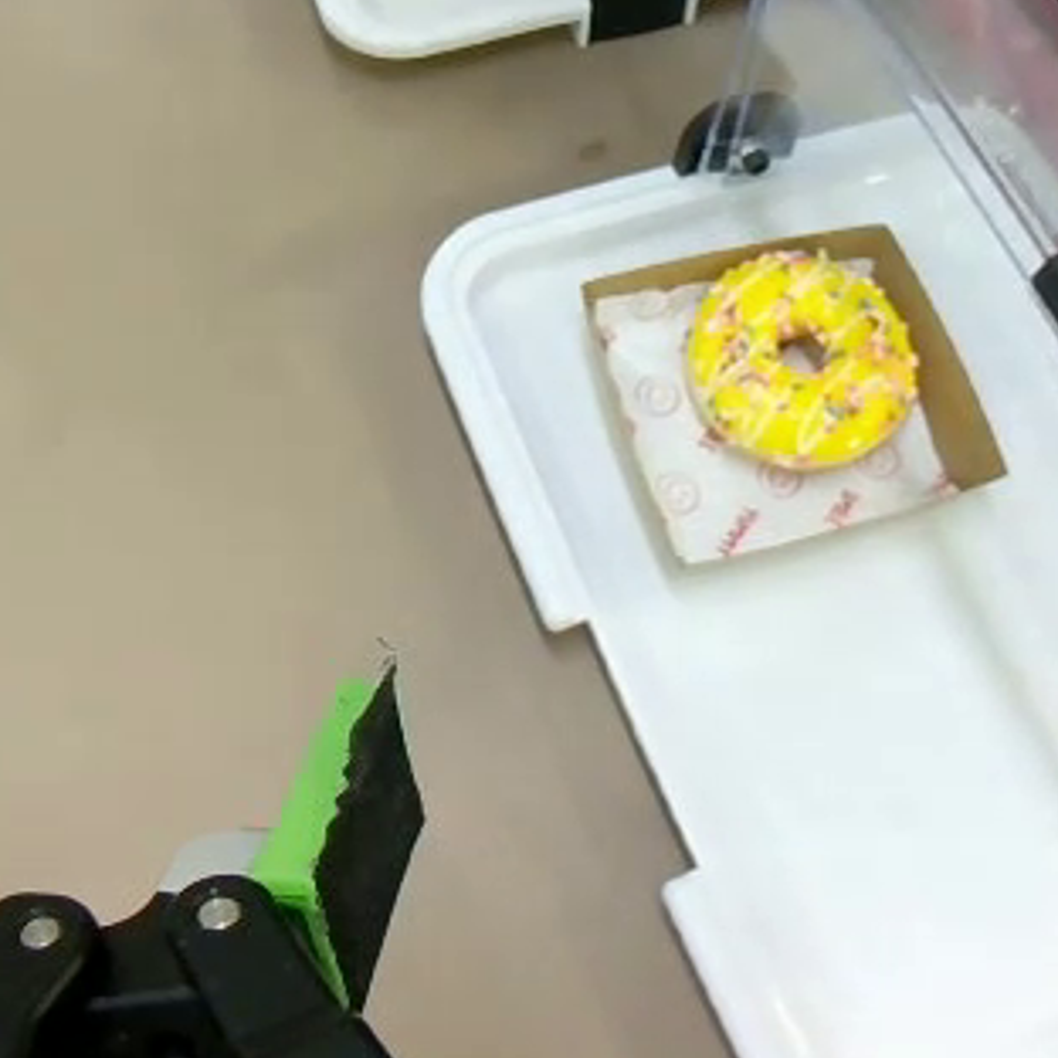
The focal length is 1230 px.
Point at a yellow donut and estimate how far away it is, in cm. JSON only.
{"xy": [788, 415], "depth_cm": 48.1}
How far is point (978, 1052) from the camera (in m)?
0.392
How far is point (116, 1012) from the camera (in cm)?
8.2
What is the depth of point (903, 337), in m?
0.507
